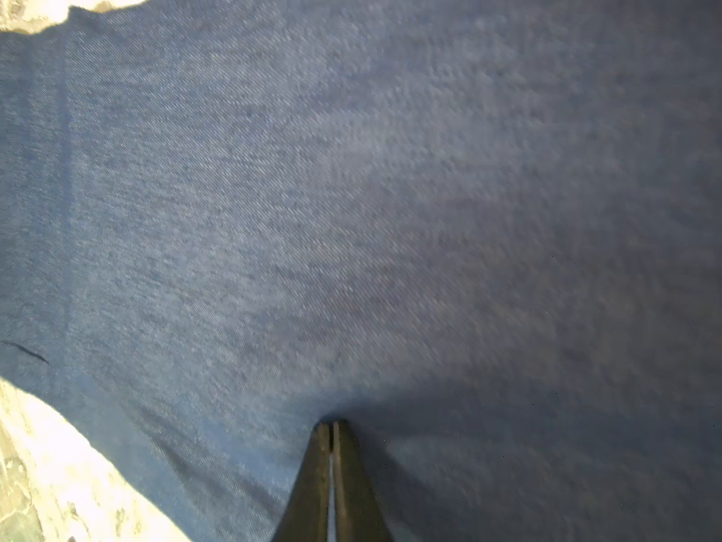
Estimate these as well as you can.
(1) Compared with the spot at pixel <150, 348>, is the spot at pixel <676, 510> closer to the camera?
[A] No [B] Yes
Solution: [B] Yes
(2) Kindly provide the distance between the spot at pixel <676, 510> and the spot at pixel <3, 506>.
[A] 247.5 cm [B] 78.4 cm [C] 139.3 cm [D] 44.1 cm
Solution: [D] 44.1 cm
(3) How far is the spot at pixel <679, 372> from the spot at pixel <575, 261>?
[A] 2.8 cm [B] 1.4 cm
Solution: [A] 2.8 cm
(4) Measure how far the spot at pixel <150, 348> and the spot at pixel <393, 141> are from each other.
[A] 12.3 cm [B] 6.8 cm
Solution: [A] 12.3 cm
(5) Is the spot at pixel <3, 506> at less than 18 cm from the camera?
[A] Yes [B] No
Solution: [B] No
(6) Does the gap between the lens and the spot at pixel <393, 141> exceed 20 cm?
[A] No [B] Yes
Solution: [A] No
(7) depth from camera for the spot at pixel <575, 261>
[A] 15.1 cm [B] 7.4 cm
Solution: [B] 7.4 cm
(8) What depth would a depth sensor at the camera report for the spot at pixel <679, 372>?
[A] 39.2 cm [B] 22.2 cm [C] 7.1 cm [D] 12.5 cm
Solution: [C] 7.1 cm
